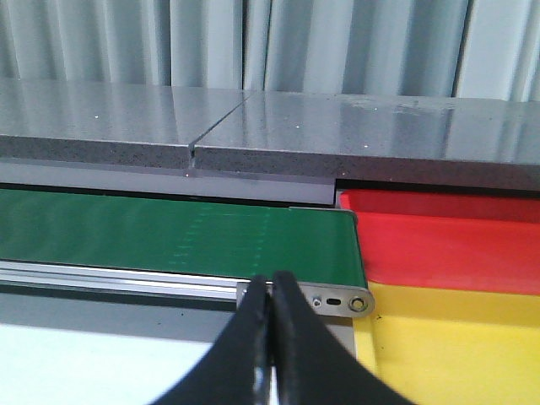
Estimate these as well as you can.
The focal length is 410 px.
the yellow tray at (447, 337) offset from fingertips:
right: 16.1 centimeters / down: 18.8 centimeters / forward: 21.7 centimeters
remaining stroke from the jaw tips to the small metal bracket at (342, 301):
19.1 centimeters
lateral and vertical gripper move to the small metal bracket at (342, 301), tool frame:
right: 5.8 centimeters / down: 13.3 centimeters
